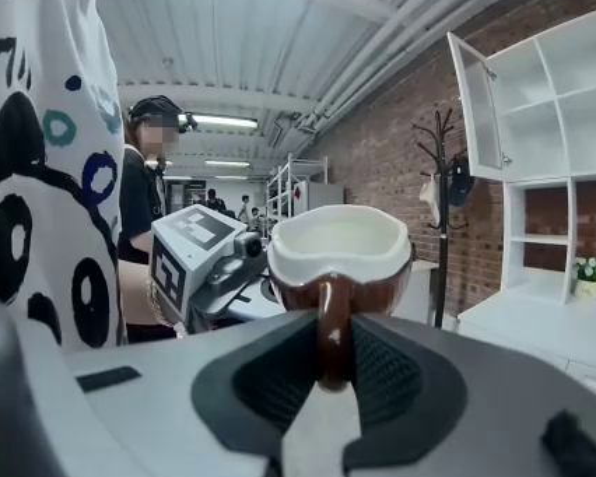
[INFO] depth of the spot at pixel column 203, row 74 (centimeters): 246
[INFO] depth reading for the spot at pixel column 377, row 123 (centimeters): 206
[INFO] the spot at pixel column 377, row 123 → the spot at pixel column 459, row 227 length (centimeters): 154
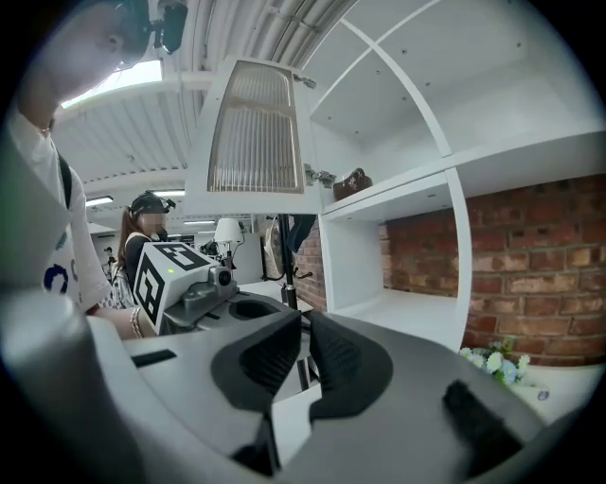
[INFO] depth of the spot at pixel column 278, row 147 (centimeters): 32
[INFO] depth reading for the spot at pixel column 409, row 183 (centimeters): 17
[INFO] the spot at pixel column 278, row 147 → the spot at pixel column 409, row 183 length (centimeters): 30
